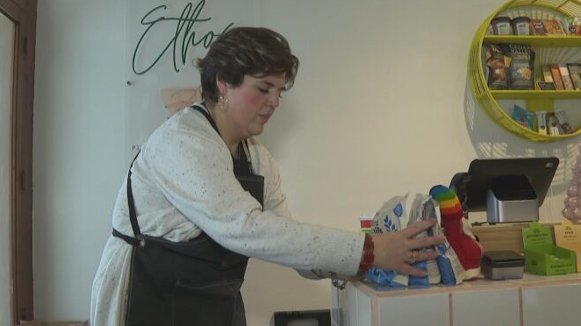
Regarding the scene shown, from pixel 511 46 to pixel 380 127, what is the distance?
0.69 meters

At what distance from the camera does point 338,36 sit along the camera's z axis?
2.12 meters

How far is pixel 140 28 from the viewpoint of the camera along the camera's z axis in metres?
2.06

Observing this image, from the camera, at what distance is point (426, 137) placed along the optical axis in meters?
2.14

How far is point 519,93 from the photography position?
6.75ft

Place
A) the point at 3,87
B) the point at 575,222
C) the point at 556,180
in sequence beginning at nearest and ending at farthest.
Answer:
the point at 575,222, the point at 3,87, the point at 556,180

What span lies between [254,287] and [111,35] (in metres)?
1.31

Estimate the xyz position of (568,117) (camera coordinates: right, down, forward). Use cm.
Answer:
(130, -21, 220)

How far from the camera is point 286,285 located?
6.61 ft

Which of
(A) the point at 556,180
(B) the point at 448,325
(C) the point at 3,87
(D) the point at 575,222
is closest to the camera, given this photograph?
(B) the point at 448,325

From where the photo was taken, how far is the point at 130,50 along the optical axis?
2048 mm

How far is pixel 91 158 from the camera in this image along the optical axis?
2.01 metres

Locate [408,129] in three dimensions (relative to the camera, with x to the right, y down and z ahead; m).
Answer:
(0.54, -0.16, 2.13)

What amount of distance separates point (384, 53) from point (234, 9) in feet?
2.36

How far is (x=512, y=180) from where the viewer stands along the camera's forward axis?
60.9 inches

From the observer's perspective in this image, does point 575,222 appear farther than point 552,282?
Yes

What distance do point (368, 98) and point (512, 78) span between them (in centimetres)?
64

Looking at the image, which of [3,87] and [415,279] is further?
[3,87]

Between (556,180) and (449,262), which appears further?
(556,180)

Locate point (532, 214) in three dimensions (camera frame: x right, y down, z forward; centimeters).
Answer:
(79, 17, 152)

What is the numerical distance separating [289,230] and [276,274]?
115 centimetres

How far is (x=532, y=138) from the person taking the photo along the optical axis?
2.13 metres

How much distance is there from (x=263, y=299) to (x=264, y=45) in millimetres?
1247
